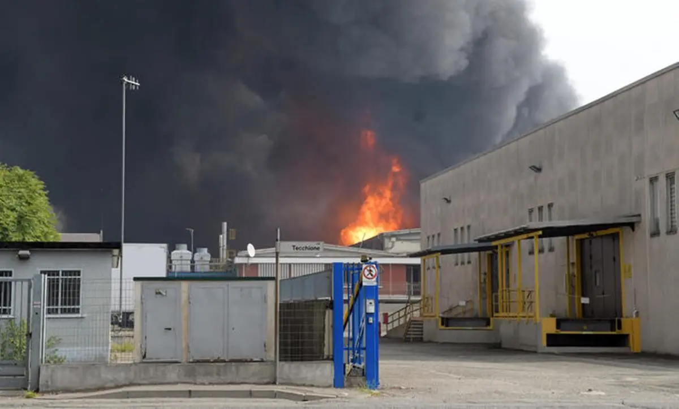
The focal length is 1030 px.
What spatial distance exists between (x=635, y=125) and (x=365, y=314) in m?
17.3

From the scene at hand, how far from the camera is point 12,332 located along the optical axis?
21.5 meters

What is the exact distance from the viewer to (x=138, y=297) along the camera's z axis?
21.6 metres

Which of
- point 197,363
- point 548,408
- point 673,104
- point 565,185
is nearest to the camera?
point 548,408

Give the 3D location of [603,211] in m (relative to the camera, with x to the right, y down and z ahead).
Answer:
(9.49, 0.26, 37.00)

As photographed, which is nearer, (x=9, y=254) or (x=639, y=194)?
(x=9, y=254)

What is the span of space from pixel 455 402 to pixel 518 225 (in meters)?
27.5

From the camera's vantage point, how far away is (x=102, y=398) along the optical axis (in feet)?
65.1

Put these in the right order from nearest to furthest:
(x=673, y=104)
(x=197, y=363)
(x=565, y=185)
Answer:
1. (x=197, y=363)
2. (x=673, y=104)
3. (x=565, y=185)

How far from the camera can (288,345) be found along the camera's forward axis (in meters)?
21.8

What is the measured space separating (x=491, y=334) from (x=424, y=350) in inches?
298

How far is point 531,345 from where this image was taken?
118 feet

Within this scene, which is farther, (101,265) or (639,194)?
(639,194)

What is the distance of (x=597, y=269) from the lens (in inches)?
1492

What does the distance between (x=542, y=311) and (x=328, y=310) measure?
22.7 metres

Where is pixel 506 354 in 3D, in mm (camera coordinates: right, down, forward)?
(5659, 5075, 34844)

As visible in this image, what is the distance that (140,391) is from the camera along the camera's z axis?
20.0 metres

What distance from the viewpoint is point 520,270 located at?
38.8m

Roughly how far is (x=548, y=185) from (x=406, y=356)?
11770mm

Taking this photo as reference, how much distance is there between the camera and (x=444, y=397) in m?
19.5

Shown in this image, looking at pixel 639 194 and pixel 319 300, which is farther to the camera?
pixel 639 194

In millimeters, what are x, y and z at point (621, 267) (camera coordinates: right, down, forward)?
(9752, 2191, 35594)

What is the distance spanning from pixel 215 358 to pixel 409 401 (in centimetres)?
472
